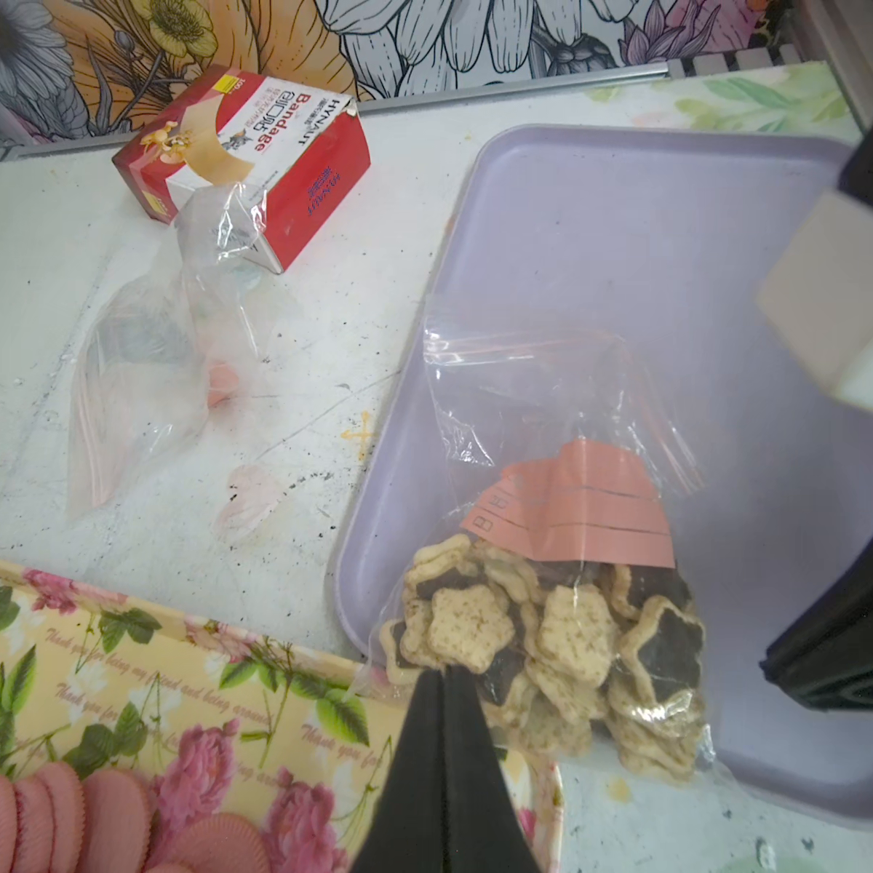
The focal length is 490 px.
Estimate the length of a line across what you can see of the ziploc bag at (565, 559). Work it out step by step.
Real size ~ 18.0 cm
Edges: (533, 751), (604, 333)
Size in the image = sqrt((604 - 533)**2 + (751 - 333)**2) = 424 px
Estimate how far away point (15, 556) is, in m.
0.255
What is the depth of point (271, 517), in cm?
24.2
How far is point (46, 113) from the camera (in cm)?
49.1
